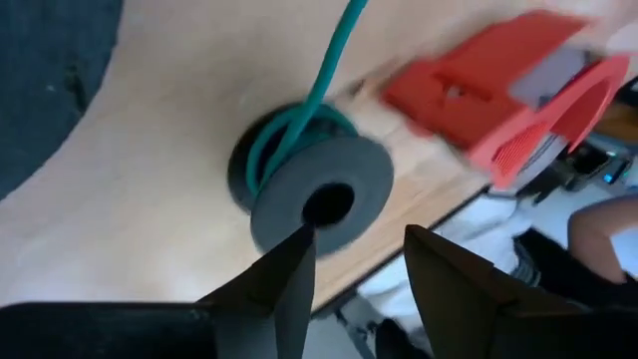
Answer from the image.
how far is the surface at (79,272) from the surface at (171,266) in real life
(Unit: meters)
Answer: Approximately 0.038 m
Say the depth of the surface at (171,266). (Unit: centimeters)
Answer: Approximately 16.2 cm
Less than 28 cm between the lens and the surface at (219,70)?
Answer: Yes
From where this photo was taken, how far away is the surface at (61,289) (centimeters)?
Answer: Approximately 13.5 cm
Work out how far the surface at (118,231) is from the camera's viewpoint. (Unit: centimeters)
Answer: Approximately 13.3 cm
